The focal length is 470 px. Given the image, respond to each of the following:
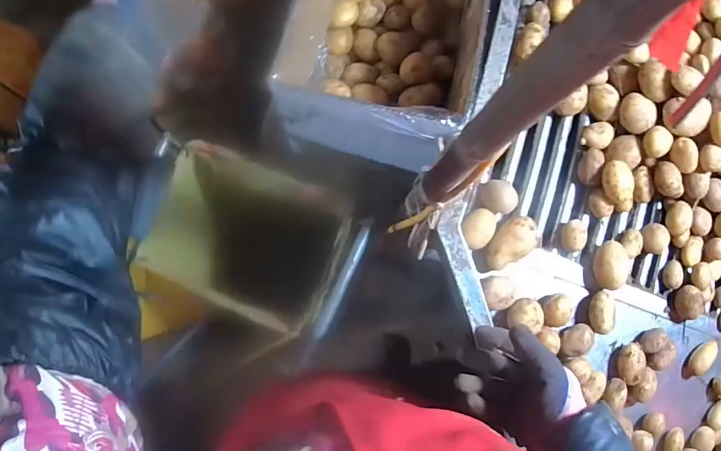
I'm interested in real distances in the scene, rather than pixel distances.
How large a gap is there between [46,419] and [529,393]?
39.2cm

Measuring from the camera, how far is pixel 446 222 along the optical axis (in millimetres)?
512

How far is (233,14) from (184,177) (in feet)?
1.097

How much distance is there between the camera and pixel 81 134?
0.279 m

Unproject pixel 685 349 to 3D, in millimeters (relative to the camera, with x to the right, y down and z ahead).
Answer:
(493, 192, 559)

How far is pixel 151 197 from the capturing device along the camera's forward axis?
1.161ft

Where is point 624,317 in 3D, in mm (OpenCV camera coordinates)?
(366, 130, 560)

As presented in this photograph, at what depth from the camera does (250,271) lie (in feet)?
4.110

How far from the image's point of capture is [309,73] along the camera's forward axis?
28.45 inches

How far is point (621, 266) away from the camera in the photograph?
0.537 m

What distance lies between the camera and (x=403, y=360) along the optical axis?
1.281 metres

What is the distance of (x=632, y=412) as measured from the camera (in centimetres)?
56.2

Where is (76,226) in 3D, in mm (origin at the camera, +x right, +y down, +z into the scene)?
(-182, 3, 261)

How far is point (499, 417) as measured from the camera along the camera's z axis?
42.8cm
